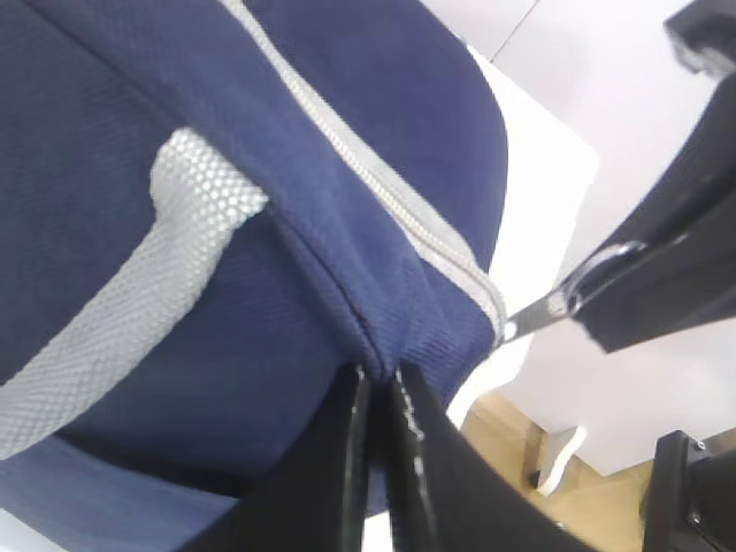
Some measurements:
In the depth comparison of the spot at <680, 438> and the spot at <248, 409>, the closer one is the spot at <248, 409>.
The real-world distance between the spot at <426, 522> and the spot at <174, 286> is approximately 67 mm.
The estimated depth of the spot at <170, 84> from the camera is 104 mm.
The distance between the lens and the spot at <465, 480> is 76 mm.
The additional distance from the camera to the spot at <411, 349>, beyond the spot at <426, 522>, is 47 mm.
